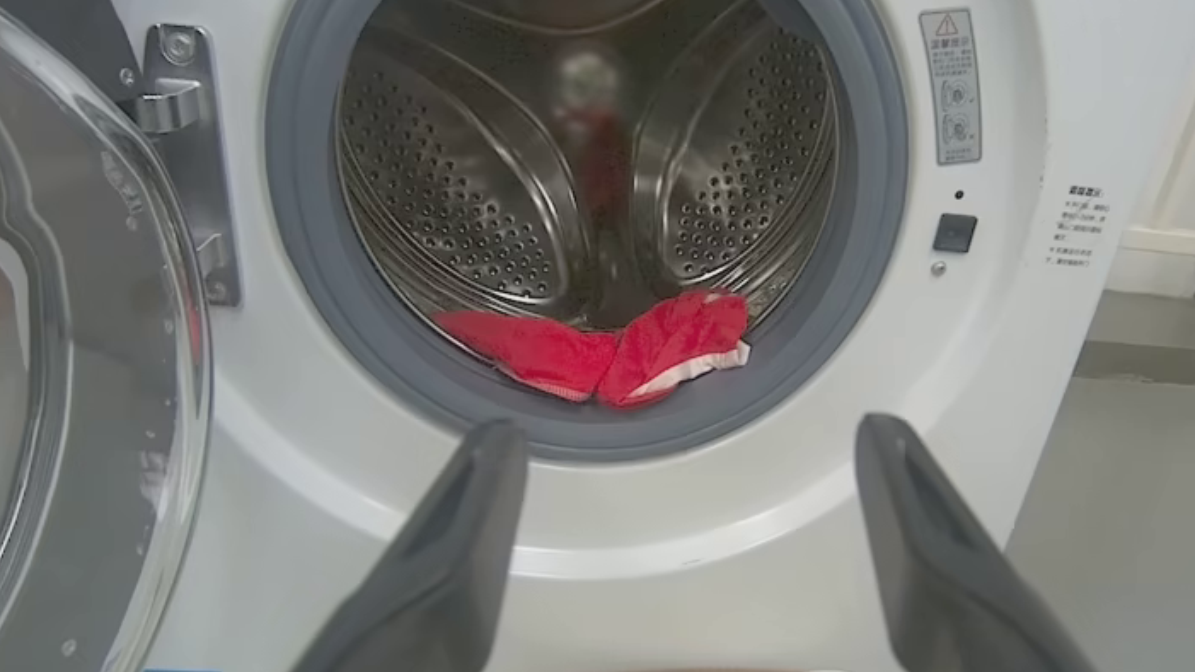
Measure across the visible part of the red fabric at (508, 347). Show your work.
True size ~ 10.9 cm
Edge pixels: (447, 333), (605, 370)
Apparent size = sqrt((605 - 447)**2 + (370 - 333)**2) = 162 px
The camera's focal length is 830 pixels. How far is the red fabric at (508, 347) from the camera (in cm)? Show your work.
Distance from the camera = focal length * true size / apparent size = 830 * 10.9 / 162 = 55.8 cm
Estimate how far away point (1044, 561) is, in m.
0.92
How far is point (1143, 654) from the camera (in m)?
0.82
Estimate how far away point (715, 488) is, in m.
0.53
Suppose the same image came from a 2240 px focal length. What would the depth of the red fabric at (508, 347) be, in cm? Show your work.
Distance from the camera = focal length * true size / apparent size = 2240 * 10.9 / 162 = 150.7 cm
